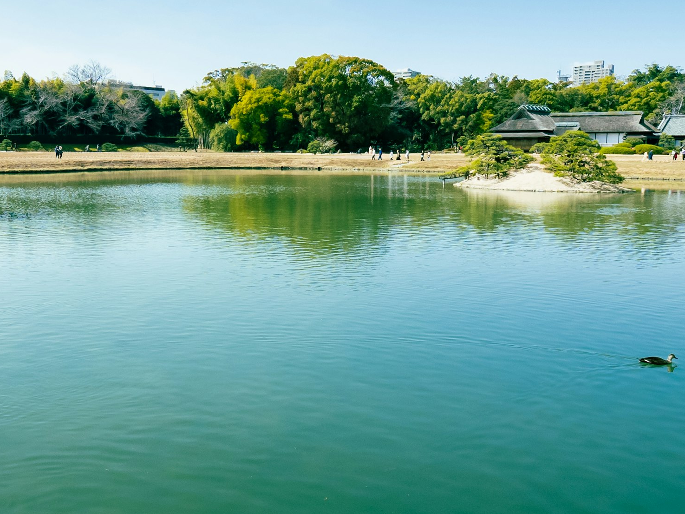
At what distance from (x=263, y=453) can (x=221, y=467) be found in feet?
2.11

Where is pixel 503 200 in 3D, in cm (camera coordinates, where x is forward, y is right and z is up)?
(4684, 886, 310)

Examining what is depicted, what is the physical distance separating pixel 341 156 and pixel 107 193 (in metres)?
32.0

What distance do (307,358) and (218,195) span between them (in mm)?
34955

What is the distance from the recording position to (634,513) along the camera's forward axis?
28.0 ft

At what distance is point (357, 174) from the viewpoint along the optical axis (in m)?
68.4

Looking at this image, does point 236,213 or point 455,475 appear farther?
point 236,213

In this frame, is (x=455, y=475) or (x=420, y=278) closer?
(x=455, y=475)

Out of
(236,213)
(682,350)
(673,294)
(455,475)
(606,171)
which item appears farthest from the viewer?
(606,171)

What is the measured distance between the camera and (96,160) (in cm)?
7093

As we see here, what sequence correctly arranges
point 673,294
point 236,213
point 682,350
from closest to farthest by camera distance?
point 682,350 → point 673,294 → point 236,213

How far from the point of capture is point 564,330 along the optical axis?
1605cm

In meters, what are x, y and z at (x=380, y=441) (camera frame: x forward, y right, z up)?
(9.86, 0.43, -2.39)

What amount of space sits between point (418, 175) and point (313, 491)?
59386mm

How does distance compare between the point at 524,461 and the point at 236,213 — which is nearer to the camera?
the point at 524,461

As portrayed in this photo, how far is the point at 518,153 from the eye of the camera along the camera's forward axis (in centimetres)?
5874

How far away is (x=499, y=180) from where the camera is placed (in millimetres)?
58577

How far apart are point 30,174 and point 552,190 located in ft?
136

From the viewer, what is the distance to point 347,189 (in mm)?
52011

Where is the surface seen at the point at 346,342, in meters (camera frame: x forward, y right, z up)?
(14.38, -0.01, -1.62)

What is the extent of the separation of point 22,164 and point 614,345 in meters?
59.6

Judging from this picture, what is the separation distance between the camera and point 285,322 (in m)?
15.7

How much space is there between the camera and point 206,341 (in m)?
14.0
